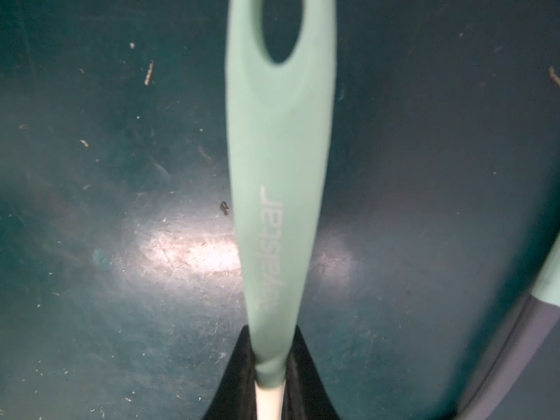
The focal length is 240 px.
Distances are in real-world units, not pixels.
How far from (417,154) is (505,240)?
0.058 meters

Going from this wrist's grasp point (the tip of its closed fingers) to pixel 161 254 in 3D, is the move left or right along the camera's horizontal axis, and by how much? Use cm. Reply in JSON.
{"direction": "left", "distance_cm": 6.3}

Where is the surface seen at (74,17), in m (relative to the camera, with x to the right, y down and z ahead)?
(-0.083, -0.073, 0.089)

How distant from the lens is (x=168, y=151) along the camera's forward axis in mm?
108

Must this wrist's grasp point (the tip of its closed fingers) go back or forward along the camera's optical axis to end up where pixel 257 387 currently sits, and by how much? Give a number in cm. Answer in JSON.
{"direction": "back", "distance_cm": 2.5}

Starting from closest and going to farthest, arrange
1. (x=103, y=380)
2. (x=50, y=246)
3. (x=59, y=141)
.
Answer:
(x=59, y=141) < (x=50, y=246) < (x=103, y=380)

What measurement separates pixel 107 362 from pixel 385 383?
19.9cm

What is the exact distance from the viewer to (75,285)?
14.7cm

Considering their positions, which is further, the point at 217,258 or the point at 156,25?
the point at 217,258

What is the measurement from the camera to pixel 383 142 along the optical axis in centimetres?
10.0

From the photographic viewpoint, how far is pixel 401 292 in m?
0.129

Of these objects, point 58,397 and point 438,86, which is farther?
point 58,397

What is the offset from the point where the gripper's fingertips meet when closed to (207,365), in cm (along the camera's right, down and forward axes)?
(-4.7, 5.3, 7.0)

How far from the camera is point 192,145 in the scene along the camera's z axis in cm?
10.6

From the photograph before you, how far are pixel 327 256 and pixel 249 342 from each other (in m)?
0.058

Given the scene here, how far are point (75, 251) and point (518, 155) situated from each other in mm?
225

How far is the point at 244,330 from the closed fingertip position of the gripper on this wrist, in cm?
1.2

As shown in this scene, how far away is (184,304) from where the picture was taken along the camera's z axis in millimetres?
145

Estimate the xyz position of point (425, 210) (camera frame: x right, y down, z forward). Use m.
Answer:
(0.065, 0.000, 0.111)

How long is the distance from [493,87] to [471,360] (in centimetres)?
13.8

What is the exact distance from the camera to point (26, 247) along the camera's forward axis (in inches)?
5.43

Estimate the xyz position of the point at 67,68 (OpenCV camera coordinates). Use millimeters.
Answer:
(-93, -58, 97)

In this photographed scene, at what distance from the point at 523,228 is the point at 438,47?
0.275 ft

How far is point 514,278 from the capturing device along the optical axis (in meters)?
0.121

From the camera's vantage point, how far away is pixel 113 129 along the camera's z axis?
10.6 cm

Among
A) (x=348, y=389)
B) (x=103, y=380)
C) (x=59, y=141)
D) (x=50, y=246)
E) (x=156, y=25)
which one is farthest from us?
(x=103, y=380)

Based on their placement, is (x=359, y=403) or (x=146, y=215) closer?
(x=146, y=215)
